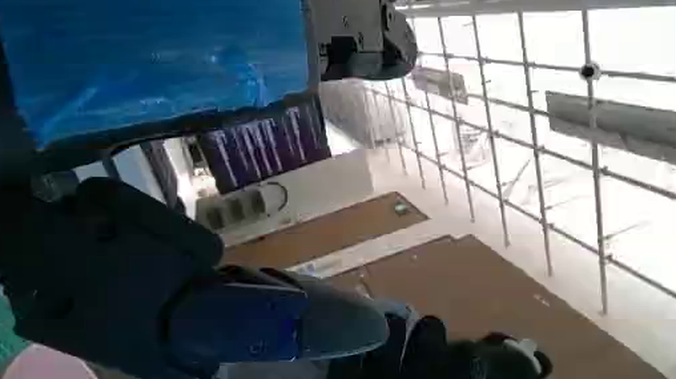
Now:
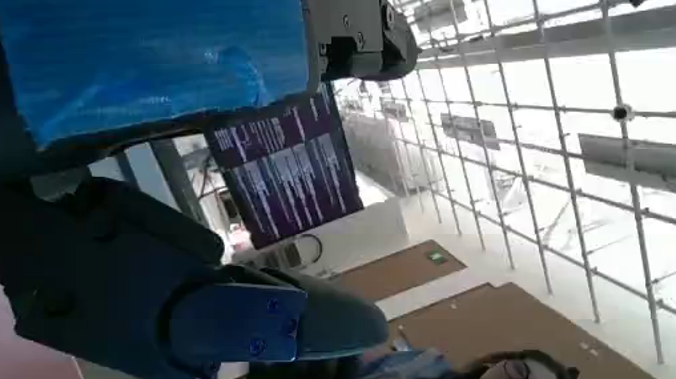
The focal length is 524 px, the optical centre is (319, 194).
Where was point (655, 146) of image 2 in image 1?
[618, 107]
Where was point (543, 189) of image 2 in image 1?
[508, 145]
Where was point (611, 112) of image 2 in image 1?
[579, 70]
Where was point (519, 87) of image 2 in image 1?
[491, 41]
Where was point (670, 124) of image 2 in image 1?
[634, 84]
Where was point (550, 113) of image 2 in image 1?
[519, 69]
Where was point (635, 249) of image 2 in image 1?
[591, 206]
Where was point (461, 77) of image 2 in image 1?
[433, 28]
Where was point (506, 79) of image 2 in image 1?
[478, 32]
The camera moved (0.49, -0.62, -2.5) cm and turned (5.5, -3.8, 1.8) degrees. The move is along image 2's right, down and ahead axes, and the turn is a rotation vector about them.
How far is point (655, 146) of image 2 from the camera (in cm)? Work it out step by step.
In image 1: (618, 107)
Lens distortion: small
Without the rotation = (618, 107) rotated by (-5.5, 3.8, -1.8) degrees = (660, 145)
Parallax in x = 660 - 655 = 5 px, too small to triangulate
Depth ≈ 289.3 cm
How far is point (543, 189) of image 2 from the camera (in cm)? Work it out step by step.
In image 1: (508, 145)
Lens distortion: small
Without the rotation = (508, 145) rotated by (-5.5, 3.8, -1.8) degrees = (546, 188)
Parallax in x = 546 - 543 = 3 px, too small to triangulate
Depth ≈ 405.7 cm
